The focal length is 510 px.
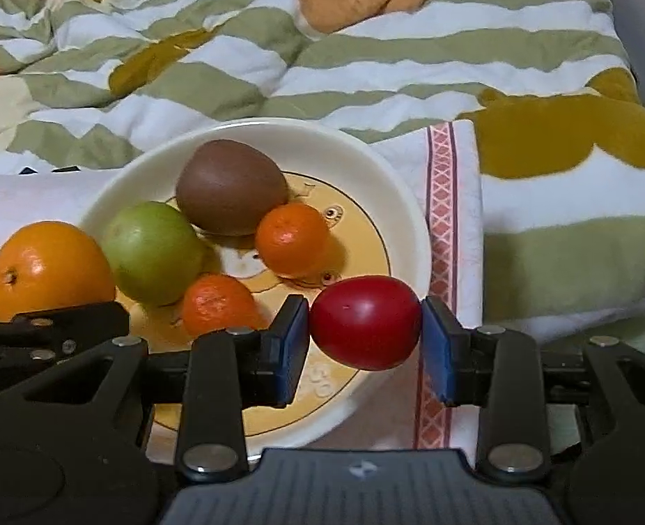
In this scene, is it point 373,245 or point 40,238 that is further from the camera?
point 373,245

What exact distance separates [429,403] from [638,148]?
12.23 inches

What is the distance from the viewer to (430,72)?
630mm

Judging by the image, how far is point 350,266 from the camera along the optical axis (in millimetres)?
266

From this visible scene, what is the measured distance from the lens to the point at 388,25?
717mm

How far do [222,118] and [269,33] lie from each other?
0.526ft

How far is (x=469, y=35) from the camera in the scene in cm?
65.7

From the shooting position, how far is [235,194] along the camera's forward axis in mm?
264

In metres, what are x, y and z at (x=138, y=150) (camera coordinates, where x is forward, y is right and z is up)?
(0.604, -0.228, 0.131)

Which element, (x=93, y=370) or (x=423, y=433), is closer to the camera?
(x=93, y=370)

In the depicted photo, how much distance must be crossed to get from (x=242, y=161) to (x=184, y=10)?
2.301ft

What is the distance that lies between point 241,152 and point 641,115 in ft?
1.193

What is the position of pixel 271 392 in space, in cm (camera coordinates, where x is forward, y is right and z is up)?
(10.5, -1.1, -2.7)

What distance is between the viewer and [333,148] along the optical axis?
11.22 inches

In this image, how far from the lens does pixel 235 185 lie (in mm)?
265

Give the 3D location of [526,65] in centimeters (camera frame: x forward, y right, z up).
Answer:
(60.4, 26.5, 25.0)

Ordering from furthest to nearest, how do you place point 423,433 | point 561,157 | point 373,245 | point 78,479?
point 561,157 → point 373,245 → point 423,433 → point 78,479

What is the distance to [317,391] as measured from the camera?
0.761 feet

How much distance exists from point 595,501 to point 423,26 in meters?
0.754

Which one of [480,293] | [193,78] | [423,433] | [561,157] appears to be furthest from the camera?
[193,78]

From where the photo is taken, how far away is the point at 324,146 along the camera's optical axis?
0.945ft

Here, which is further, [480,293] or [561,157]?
[561,157]

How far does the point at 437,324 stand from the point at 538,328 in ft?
1.037
